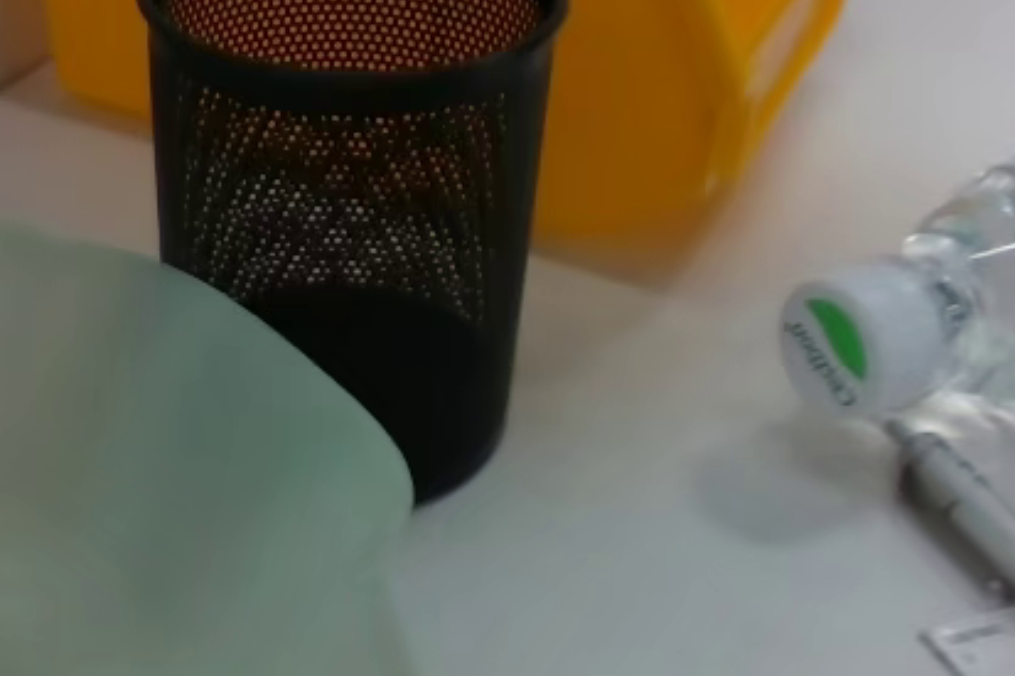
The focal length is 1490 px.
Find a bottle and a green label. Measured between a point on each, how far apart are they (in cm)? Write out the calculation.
Bottle: at (1008, 301), depth ≈ 32.4 cm
Green label: at (834, 320), depth ≈ 31.8 cm
Difference across the image ≈ 3.9 cm
Depth difference = 32.4 − 31.8 = 0.6 cm
Distance = √(difference across the image² + depth difference²) = √(3.9² + 0.6²) = 3.9 cm
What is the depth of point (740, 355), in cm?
37.3
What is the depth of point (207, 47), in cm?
26.4
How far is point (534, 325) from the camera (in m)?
0.380
